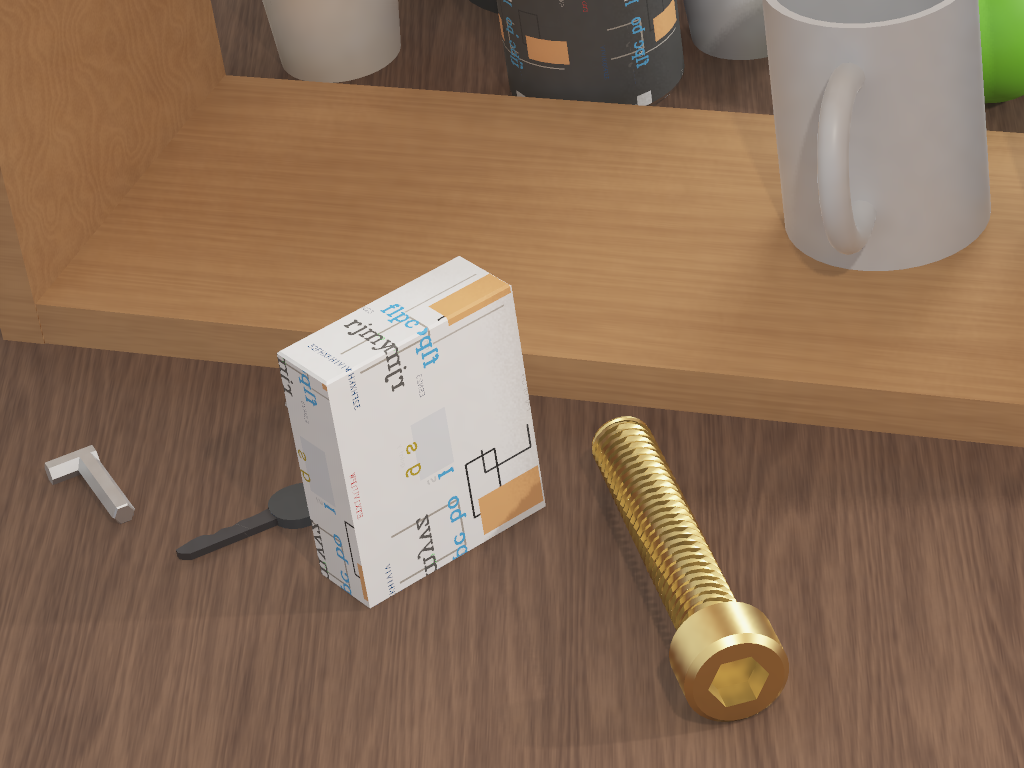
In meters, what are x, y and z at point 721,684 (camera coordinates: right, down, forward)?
(0.060, 0.086, 0.977)

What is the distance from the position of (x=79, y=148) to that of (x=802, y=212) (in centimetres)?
25.7

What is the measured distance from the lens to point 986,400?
3.483 ft

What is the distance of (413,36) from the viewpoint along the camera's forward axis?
1341 mm

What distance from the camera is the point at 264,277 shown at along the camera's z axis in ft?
3.86

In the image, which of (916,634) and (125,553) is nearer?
(916,634)

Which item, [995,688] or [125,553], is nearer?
[995,688]

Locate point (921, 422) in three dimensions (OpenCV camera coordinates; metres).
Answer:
(0.128, 0.012, 1.075)

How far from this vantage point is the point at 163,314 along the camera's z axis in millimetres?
1166

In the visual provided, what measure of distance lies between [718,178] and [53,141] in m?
0.23

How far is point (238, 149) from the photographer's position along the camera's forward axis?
1252 millimetres

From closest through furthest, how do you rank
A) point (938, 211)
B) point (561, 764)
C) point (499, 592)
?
point (561, 764), point (499, 592), point (938, 211)

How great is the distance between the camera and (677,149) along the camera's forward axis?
3.974ft

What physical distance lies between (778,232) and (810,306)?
0.05 meters

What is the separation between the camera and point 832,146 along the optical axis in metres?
1.07

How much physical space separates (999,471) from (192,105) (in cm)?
37.1

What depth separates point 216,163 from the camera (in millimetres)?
1246

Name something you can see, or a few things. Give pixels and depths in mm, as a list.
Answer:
- mug (879,128): 1099 mm
- box (413,429): 1024 mm
